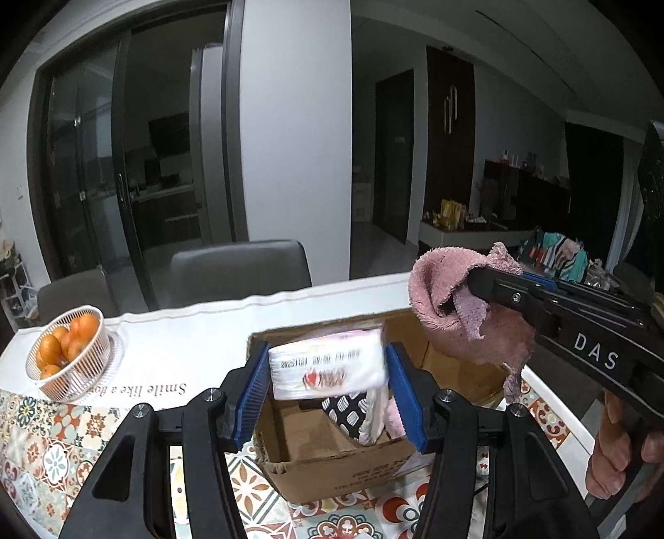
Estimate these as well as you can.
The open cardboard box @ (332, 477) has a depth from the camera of 16 centimetres.
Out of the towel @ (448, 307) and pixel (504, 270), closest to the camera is pixel (504, 270).
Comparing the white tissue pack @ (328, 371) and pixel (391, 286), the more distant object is pixel (391, 286).
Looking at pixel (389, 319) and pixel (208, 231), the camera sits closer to pixel (389, 319).
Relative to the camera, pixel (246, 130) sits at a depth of 106 centimetres.
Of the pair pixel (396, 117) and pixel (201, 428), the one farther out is pixel (396, 117).
